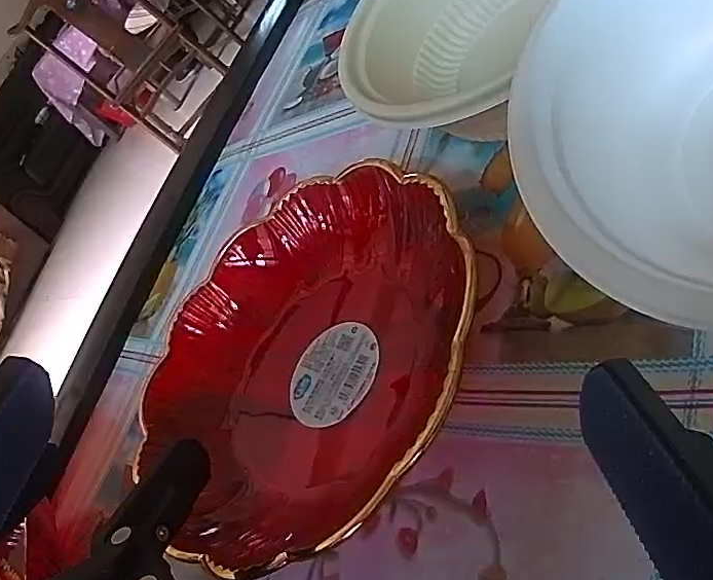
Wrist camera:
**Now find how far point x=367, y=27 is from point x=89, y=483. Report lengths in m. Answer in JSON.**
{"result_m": 0.271}

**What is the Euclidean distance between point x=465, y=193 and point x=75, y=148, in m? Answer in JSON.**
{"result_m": 4.245}

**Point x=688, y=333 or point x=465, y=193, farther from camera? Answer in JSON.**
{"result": "point x=465, y=193"}

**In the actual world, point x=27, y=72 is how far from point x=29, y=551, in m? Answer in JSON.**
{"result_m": 4.625}

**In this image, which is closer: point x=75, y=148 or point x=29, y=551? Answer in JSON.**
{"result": "point x=29, y=551"}

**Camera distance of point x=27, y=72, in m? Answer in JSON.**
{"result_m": 3.947}

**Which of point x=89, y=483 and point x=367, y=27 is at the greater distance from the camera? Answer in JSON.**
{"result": "point x=89, y=483"}

